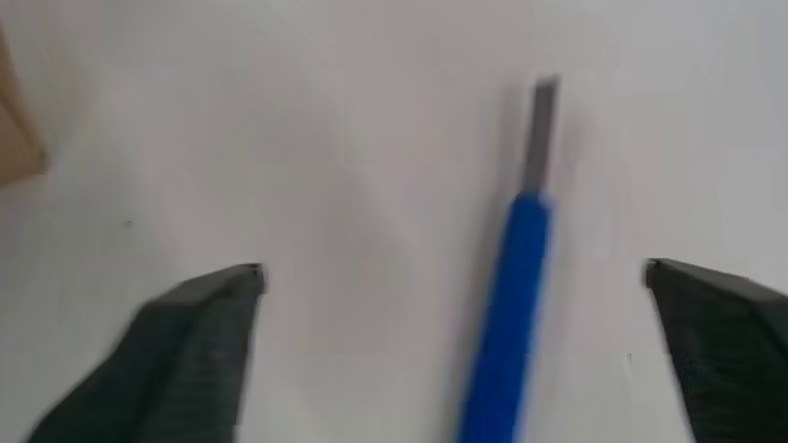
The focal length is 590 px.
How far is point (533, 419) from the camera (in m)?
0.15
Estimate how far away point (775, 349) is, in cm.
6.8
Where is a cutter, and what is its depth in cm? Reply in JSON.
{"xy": [503, 325], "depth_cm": 15.6}
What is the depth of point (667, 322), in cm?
9.6
